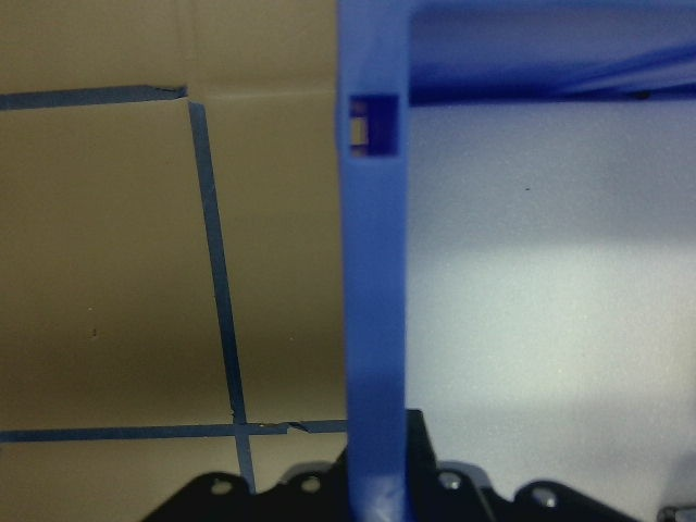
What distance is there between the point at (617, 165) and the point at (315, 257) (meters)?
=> 0.188m
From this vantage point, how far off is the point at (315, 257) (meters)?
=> 0.337m
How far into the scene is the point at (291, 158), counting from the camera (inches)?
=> 12.7in
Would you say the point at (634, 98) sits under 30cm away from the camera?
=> Yes
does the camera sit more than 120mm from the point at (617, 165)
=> Yes
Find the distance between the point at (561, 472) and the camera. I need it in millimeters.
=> 256mm
